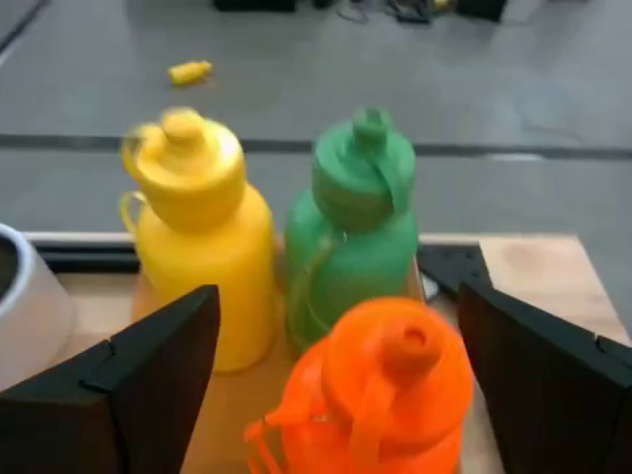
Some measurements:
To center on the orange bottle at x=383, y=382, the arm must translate right.
